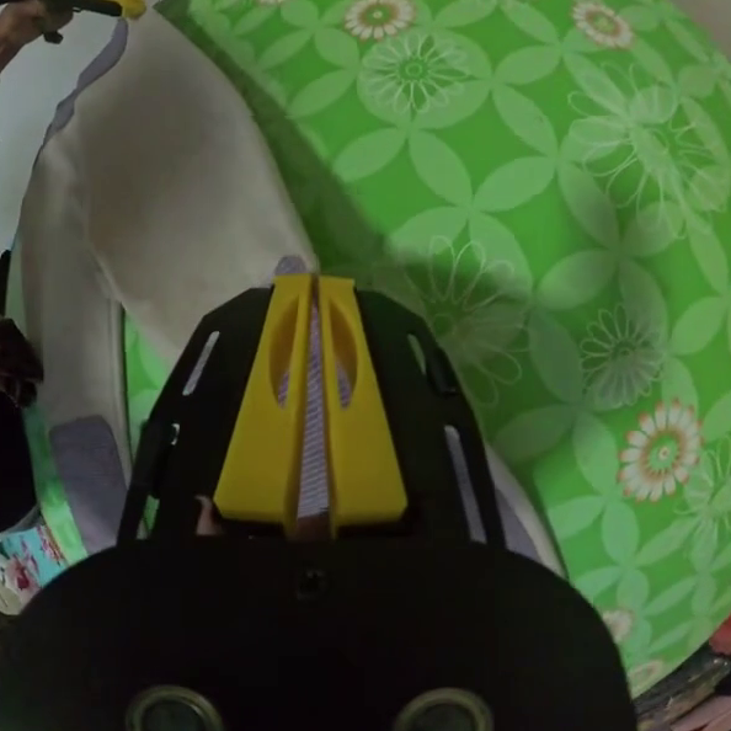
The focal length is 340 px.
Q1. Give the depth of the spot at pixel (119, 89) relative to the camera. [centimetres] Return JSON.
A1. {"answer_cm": 23.7}

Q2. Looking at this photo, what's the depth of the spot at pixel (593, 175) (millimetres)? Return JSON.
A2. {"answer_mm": 170}

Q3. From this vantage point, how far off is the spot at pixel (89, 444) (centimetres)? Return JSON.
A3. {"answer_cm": 30.2}

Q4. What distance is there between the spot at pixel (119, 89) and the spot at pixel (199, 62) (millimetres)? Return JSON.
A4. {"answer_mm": 134}

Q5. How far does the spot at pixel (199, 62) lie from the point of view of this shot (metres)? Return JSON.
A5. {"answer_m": 0.207}

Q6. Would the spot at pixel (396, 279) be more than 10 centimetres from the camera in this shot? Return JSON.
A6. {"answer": true}

